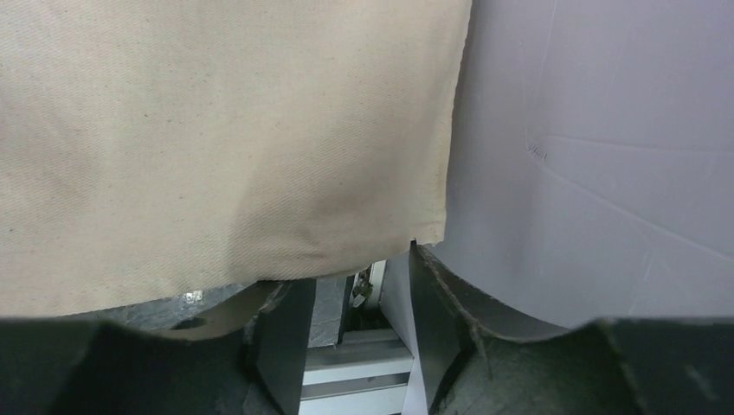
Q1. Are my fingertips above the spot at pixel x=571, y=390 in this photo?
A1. yes

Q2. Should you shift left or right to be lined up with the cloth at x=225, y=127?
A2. left

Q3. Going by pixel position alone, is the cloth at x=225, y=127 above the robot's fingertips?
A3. yes

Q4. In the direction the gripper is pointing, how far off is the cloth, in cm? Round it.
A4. about 2 centimeters

